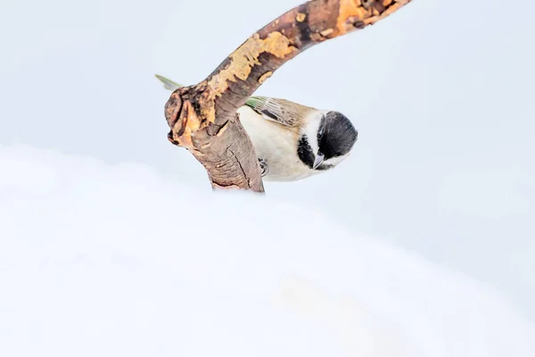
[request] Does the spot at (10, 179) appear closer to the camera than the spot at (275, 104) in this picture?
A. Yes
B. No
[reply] A
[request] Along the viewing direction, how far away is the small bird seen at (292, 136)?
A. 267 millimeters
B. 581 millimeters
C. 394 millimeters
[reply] B
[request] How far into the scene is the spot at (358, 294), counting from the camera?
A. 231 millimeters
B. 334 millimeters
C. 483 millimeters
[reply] B
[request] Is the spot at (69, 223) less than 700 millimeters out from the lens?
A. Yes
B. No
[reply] A
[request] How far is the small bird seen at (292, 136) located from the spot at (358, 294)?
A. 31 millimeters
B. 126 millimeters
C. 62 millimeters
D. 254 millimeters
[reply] D
